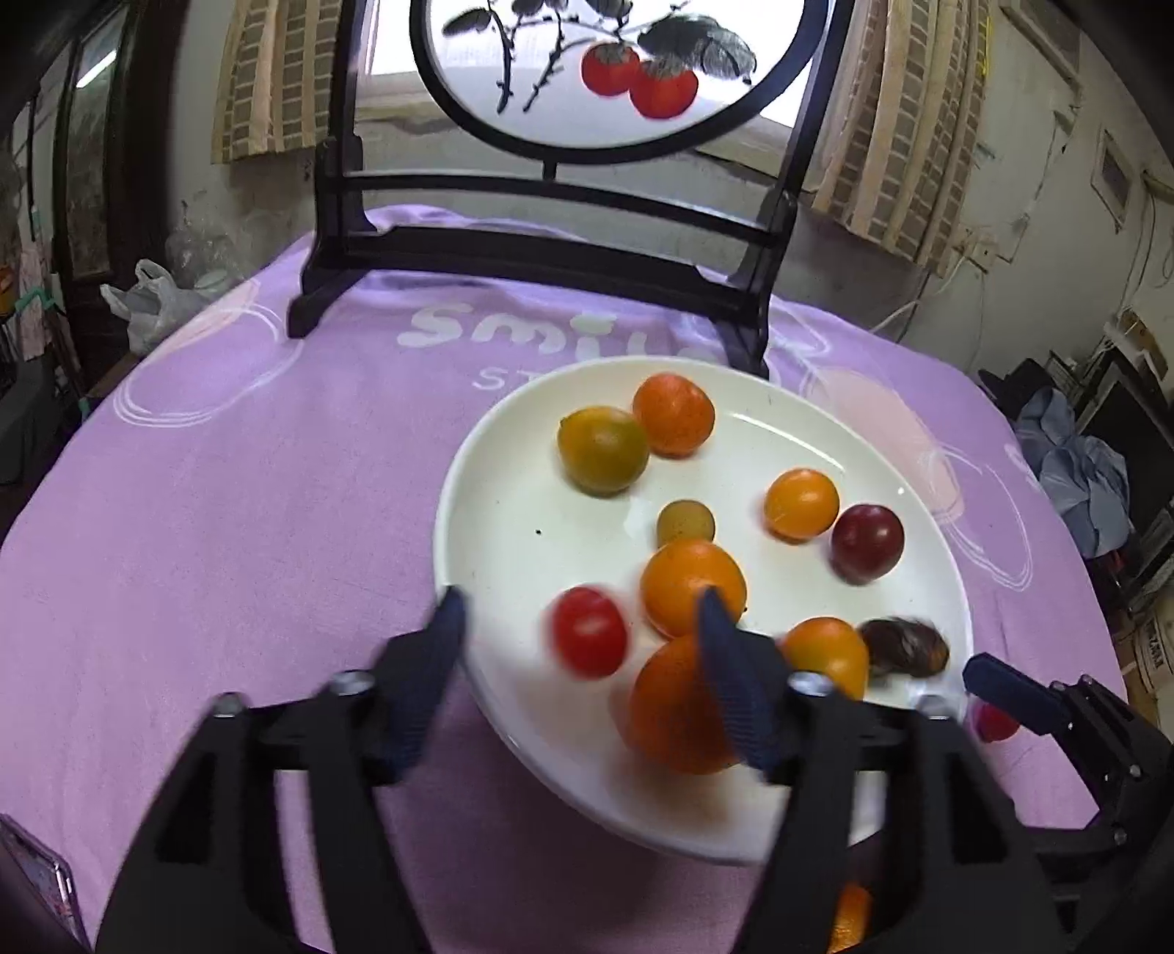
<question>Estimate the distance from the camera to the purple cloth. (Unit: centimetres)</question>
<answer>16.0 cm</answer>
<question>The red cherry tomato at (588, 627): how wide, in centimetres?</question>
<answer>2.4 cm</answer>
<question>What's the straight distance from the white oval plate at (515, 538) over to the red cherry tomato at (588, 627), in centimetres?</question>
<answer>6.0 cm</answer>
